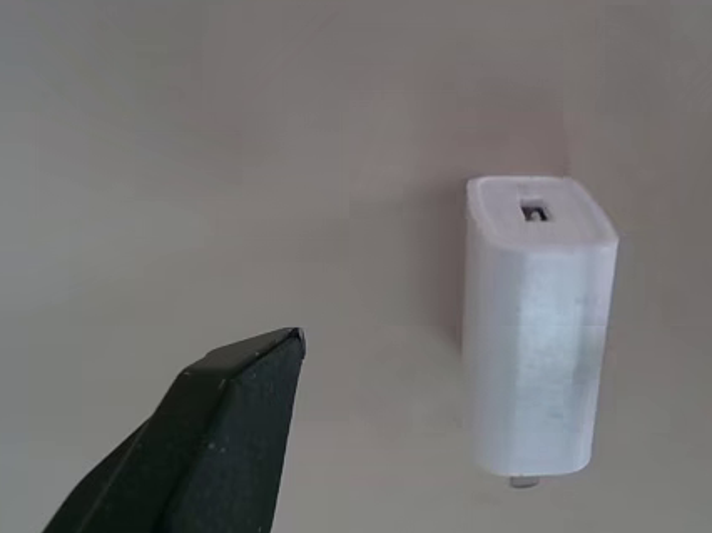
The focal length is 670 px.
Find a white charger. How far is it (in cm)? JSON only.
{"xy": [539, 336], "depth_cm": 11.6}
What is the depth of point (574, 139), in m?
0.14
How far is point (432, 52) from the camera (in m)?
0.13
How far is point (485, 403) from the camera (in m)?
0.13
